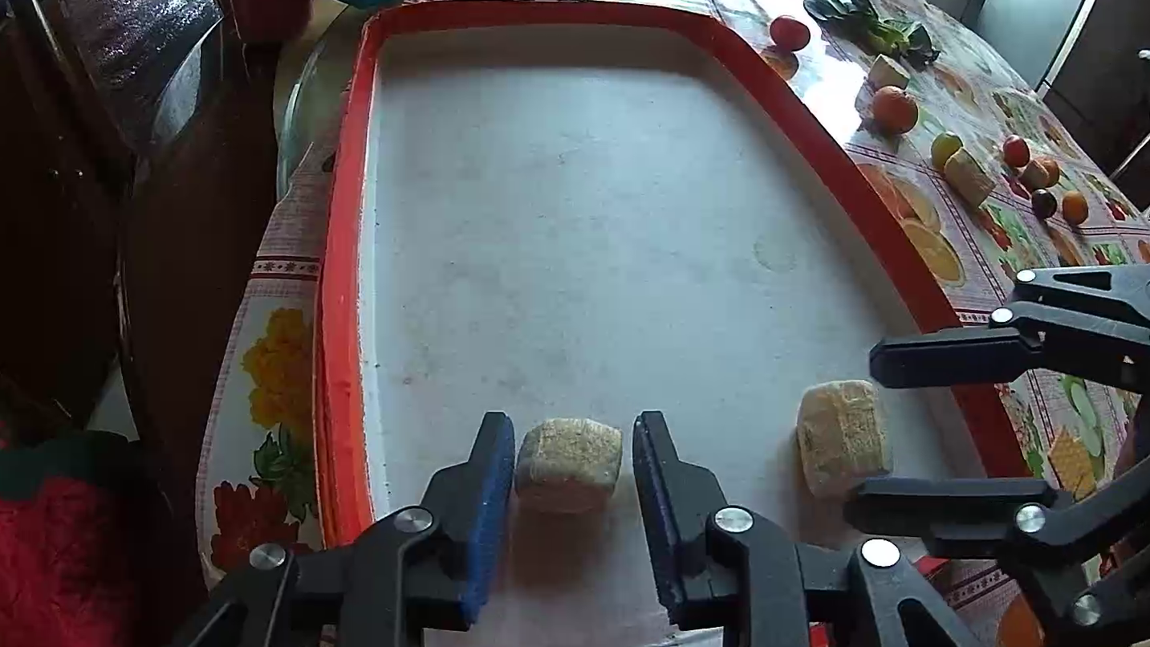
Q: What's the distance to the pale chunk at (566, 461) from the camera position?
A: It's 10.7 cm away.
Q: Do you know how wide the pale chunk at (566, 461) is?
A: 2.4 cm, roughly.
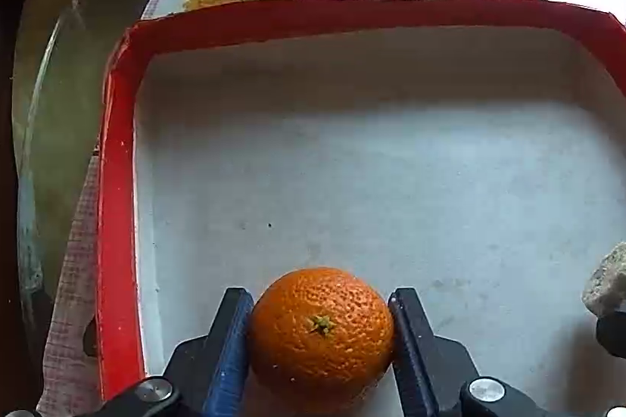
Q: What's the distance to the orange at (319, 325) from the camera position?
A: It's 10.0 cm away.
Q: Do you know how wide the orange at (319, 325) is?
A: 3.3 cm, roughly.
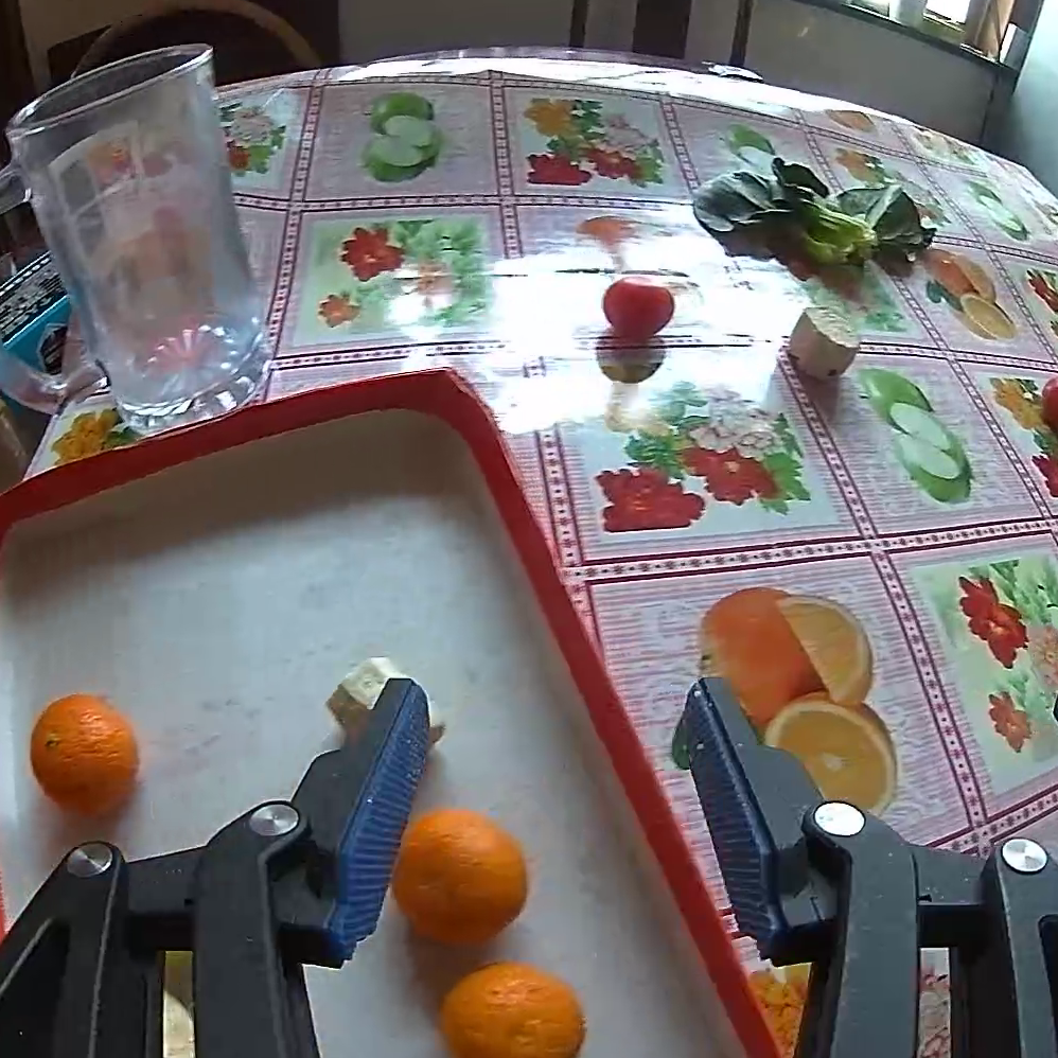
Q: What's the distance to the red tomato at (637, 300) from the camera position?
A: It's 28.6 cm away.
Q: Do you know how wide the red tomato at (637, 300) is?
A: 3.3 cm, roughly.
